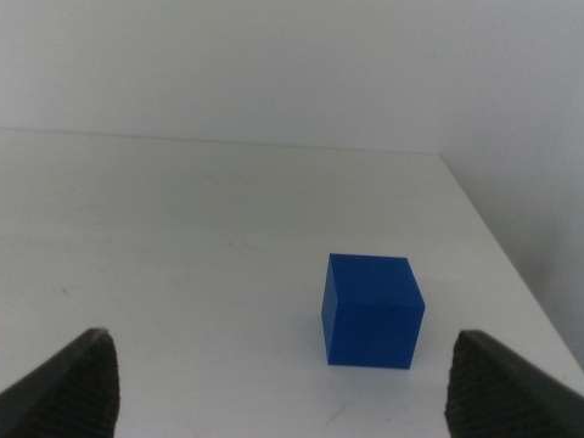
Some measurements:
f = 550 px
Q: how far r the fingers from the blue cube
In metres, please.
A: 0.208
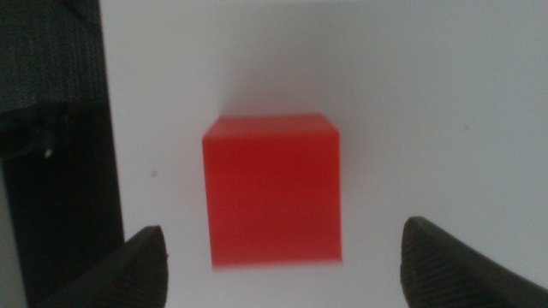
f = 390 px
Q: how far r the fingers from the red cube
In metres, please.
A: 0.028
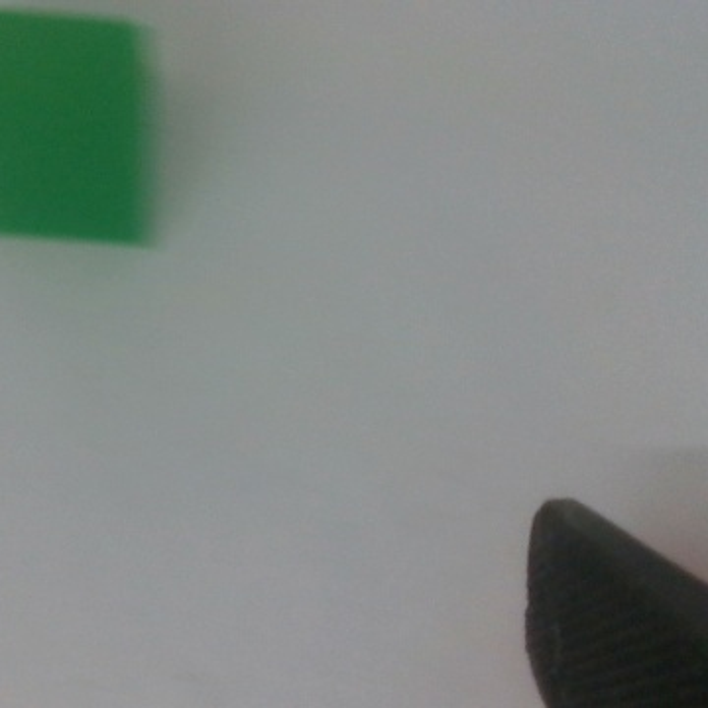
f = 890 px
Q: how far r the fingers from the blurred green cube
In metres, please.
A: 0.130
